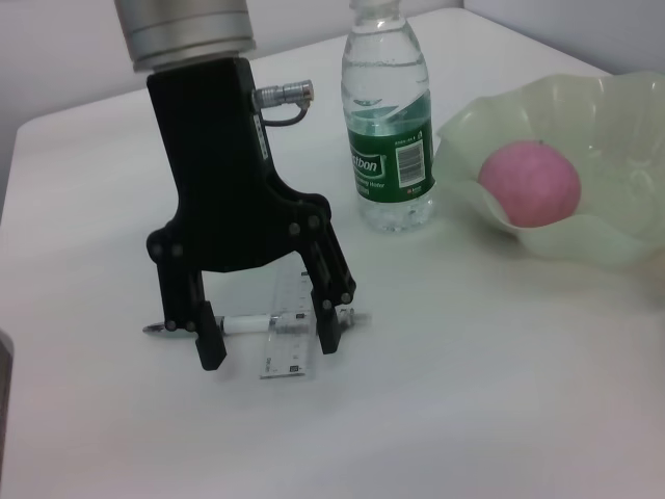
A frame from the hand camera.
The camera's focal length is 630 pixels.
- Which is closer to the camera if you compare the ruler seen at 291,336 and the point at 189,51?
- the point at 189,51
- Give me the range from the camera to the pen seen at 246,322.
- 40.2 cm
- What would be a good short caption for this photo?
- Robot gripper above a white tabletop
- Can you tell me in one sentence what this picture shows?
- A black robot gripper reaches over a white table with a pen and a clear ruler on it, near a water bottle and a pale green bowl holding a round pink object.
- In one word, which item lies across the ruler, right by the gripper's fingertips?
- Pen
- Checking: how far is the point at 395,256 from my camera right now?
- 44.6 cm
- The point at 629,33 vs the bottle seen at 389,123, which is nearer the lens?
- the bottle seen at 389,123
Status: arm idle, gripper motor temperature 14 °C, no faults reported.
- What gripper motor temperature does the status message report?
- 14 °C
